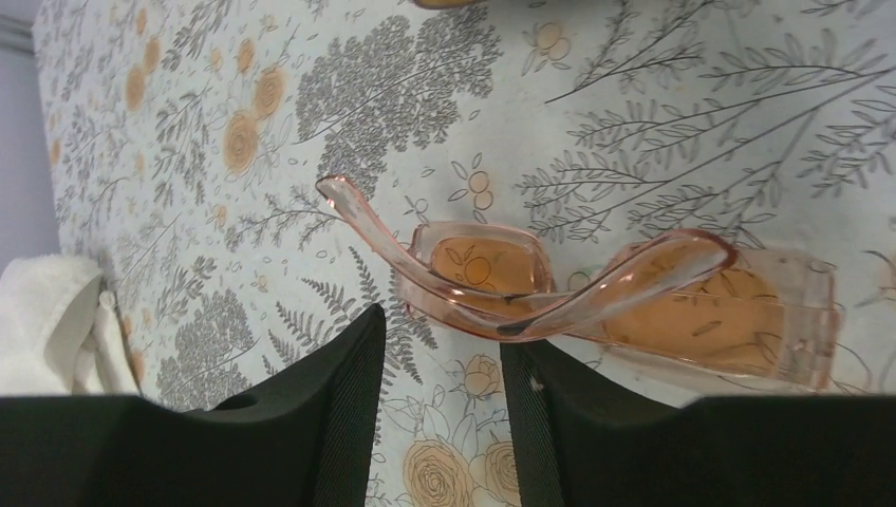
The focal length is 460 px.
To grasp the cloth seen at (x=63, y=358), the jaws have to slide left.
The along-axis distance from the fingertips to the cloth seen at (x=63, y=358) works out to 0.098 m.
